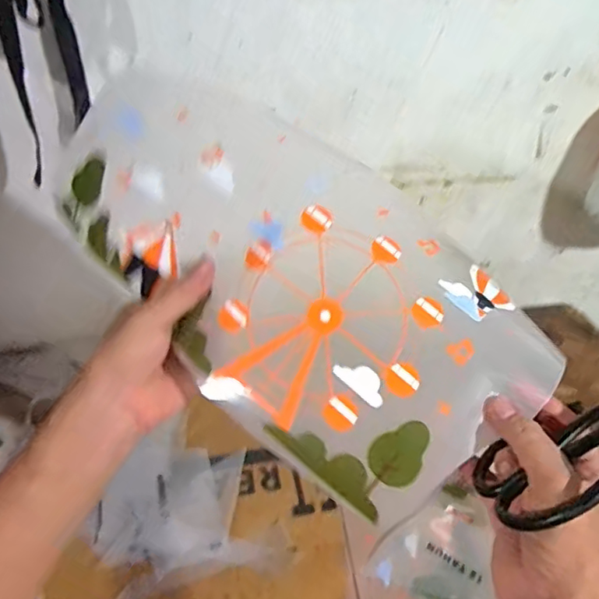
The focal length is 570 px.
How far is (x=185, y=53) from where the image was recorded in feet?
2.590

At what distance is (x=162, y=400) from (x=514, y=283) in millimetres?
960

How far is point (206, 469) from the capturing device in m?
0.828

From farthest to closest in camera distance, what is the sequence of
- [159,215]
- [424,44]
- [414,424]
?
[424,44]
[159,215]
[414,424]

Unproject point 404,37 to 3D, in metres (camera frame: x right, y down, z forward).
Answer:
(0.154, -0.380, 0.831)

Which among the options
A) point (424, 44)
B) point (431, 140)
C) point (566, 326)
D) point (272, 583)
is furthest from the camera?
point (566, 326)

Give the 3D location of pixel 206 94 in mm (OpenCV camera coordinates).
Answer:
(-134, -296, 832)

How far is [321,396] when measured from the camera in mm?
370

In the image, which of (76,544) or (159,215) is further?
(76,544)

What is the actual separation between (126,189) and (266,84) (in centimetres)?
45.8

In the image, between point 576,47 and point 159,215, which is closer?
point 159,215

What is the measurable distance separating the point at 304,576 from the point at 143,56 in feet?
2.347

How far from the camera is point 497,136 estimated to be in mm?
972

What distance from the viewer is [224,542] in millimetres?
746

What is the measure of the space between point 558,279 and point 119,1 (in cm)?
97.7

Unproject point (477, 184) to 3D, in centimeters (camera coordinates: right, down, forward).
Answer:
(32.6, -20.8, 102.9)

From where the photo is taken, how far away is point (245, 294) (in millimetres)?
395

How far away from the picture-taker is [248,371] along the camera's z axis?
38.5 centimetres

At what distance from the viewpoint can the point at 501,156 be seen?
99.8 centimetres

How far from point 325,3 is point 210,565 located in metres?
0.763

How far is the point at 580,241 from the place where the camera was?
1163 millimetres

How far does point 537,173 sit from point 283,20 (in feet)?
1.780
